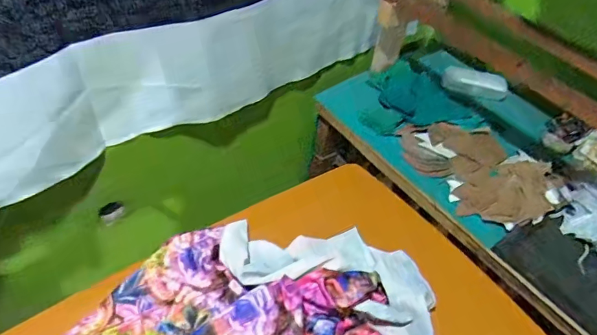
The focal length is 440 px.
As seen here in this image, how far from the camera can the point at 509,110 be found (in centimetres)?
105.1

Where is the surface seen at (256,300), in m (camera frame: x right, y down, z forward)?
(-0.050, 0.157, 0.516)

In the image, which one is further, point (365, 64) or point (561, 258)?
point (365, 64)

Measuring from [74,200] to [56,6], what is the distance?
42.8cm

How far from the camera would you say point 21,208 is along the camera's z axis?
2.834 feet

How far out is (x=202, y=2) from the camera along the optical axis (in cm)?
72.8

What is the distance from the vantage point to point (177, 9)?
720 millimetres

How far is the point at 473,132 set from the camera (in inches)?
37.04

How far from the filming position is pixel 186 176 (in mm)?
1079

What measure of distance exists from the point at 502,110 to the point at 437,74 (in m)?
0.21

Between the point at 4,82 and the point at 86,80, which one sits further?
the point at 86,80

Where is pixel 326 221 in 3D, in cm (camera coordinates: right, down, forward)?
(5.8, 11.4, 92.0)

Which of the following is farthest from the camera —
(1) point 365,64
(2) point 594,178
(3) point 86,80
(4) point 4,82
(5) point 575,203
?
(1) point 365,64

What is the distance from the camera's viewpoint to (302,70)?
1.03 metres

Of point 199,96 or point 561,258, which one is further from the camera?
point 199,96

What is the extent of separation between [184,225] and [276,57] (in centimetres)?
47.7

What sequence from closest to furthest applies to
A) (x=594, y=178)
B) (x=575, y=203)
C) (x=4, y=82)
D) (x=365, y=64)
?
(x=4, y=82)
(x=575, y=203)
(x=594, y=178)
(x=365, y=64)

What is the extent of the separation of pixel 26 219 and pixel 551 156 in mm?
1141

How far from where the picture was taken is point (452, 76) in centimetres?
114.1

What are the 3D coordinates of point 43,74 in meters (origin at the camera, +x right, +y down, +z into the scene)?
(-0.384, -0.141, 0.656)

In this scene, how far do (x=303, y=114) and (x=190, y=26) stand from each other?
41.4 centimetres

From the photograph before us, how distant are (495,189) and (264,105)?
0.54 meters

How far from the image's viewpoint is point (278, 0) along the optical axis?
857mm
